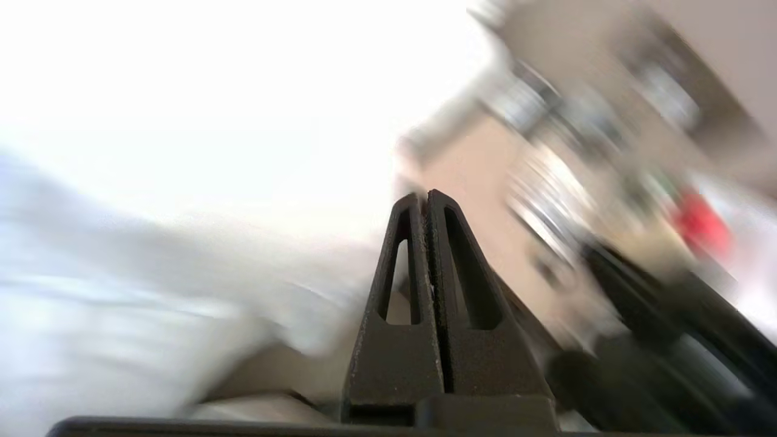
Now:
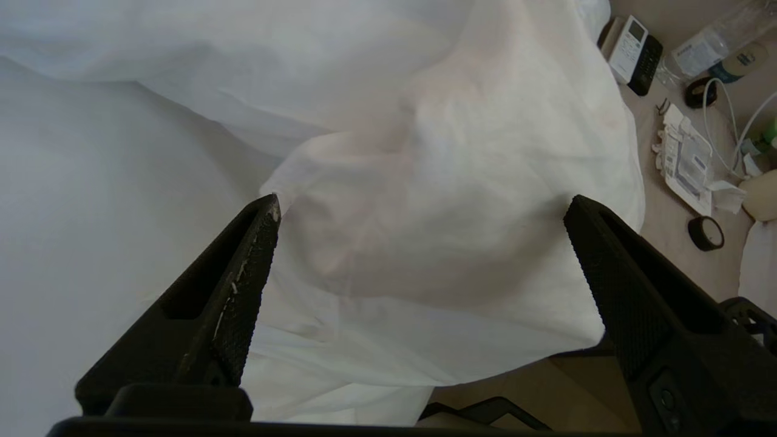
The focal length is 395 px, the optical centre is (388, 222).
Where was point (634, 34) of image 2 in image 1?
[543, 93]
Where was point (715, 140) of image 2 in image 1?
[607, 199]
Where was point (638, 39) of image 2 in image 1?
[547, 98]
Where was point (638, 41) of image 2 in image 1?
[547, 100]
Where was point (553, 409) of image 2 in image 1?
out of view
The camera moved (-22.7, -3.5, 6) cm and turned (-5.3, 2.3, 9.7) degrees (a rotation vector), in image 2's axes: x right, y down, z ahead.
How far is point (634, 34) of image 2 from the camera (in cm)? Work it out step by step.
Match in image 1: (543, 93)
Lens distortion: small
Corrected for the turn = (543, 93) rotated by (5.3, -2.3, -9.7) degrees = (503, 30)
Disparity in x = 503 − 634 = -131 px
Pixels from centre = 503 − 388 = 115 px
Depth = (focal length × move right − pixels from centre × move ahead) ÷ disparity = (395 × (-22.7) − 115 × 6) ÷ (-131) = (-8966.5 − 690) ÷ (-131) = -9656.5 ÷ (-131) = 73.7 cm
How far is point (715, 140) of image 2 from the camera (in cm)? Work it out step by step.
Match in image 1: (607, 199)
Lens distortion: small
Corrected for the turn = (607, 199) rotated by (5.3, -2.3, -9.7) degrees = (580, 128)
Disparity in x = 580 − 715 = -135 px
Pixels from centre = 580 − 388 = 192 px
Depth = (focal length × move right − pixels from centre × move ahead) ÷ disparity = (395 × (-22.7) − 192 × 6) ÷ (-135) = (-8966.5 − 1152) ÷ (-135) = -10118.5 ÷ (-135) = 75.0 cm
